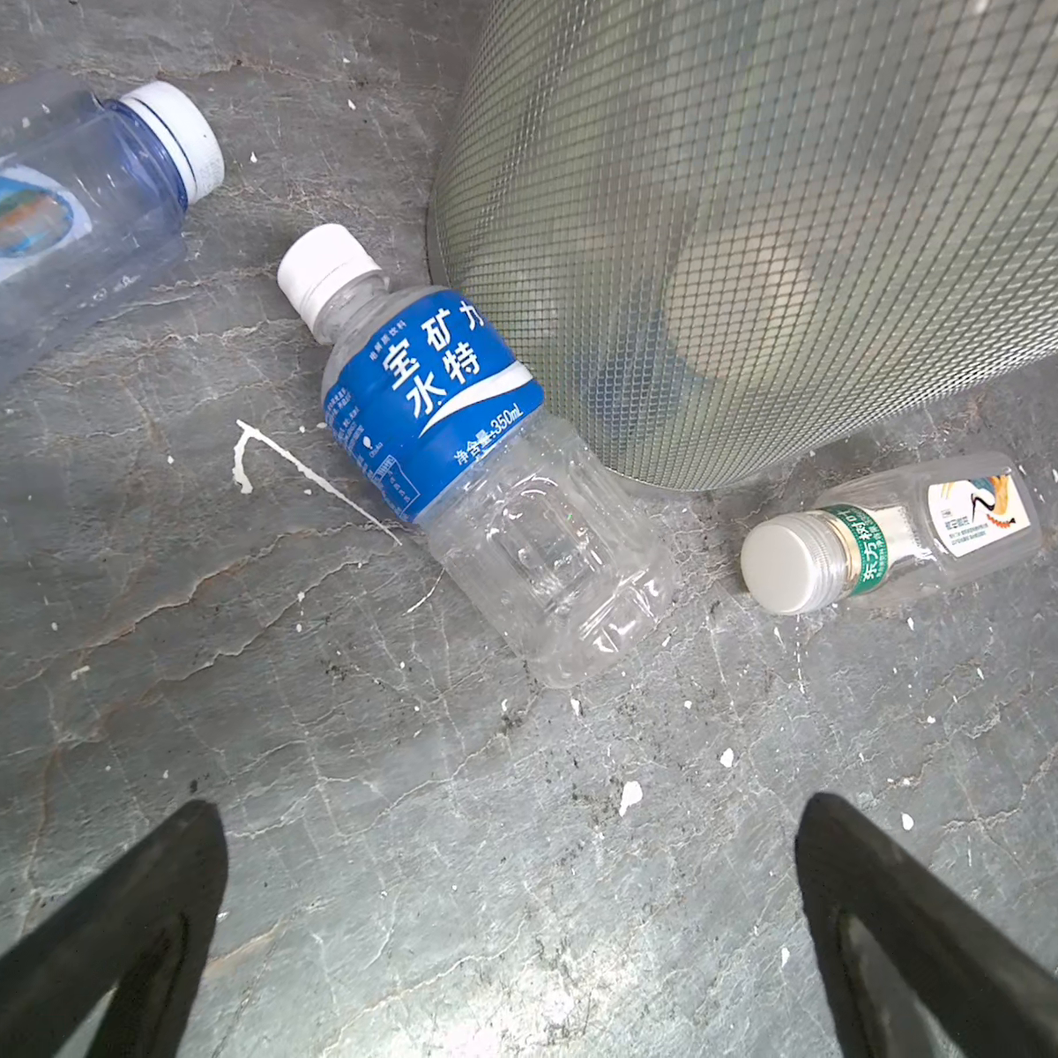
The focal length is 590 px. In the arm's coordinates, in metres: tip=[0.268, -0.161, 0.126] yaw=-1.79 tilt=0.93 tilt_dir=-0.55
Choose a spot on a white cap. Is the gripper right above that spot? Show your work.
White cap: at (160, 104)
Going straight down, the gripper lands at: (366, 807)
Gap right in the picture: about -0.091 m
Gap up in the picture: about 0.191 m
Picture right, in the arm's axes = (cos(yaw), sin(yaw)) = (cos(-1.79), sin(-1.79)) = (-0.217, -0.976)
Picture up, in the arm's axes = (-sin(yaw), cos(yaw)) = (0.976, -0.217)
Move = gap right * picture right + gap up * picture up = -0.091 * (-0.217, -0.976) + 0.191 * (0.976, -0.217) = (0.206, 0.047) m
Target = tip + move = (0.268, -0.161) + (0.206, 0.047) = (0.474, -0.114) m
Distance to move = sqrt(0.206^2 + 0.047^2) = 0.211 m
Lined up (within 0.02 m)? 0.211 >= 0.02, so no
